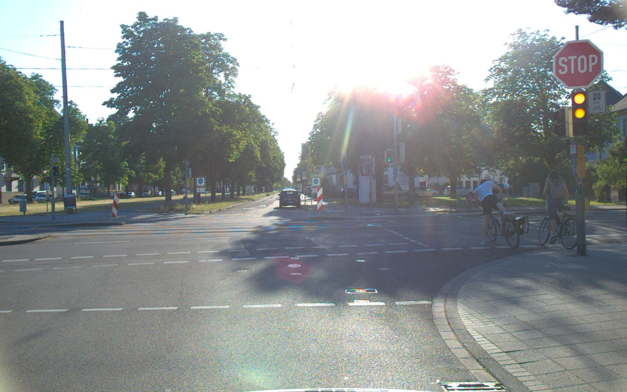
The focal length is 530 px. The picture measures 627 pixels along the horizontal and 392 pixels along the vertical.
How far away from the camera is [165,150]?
35685 mm

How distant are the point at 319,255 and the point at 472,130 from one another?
76.8ft

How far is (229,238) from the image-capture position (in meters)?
15.4

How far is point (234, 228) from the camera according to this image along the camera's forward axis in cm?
1891

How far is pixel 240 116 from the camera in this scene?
48.2 metres

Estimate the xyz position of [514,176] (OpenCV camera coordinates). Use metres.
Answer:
(23.16, -1.87, 62.24)

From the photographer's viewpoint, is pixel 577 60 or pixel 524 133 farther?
pixel 524 133

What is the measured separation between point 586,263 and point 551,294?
2.72m

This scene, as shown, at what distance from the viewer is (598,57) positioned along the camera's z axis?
10199mm

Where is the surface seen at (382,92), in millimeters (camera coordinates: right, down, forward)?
(4222, -6329, 34993)

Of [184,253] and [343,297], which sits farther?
[184,253]

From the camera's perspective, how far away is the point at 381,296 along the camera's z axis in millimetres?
7647

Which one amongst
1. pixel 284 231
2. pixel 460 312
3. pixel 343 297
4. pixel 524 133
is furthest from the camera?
pixel 524 133

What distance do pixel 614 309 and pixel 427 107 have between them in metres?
29.5

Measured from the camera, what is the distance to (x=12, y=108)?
54.9 meters

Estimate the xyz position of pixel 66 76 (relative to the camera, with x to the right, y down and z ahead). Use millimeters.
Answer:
(-15932, -6989, 33327)

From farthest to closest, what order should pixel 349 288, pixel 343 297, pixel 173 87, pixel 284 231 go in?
pixel 173 87 > pixel 284 231 > pixel 349 288 > pixel 343 297

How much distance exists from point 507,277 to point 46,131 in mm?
70306

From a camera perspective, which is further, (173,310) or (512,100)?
(512,100)

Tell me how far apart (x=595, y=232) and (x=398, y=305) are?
440 inches

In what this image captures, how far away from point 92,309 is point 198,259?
471 centimetres

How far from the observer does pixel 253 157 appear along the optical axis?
236 ft

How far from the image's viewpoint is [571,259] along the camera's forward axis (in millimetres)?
9866
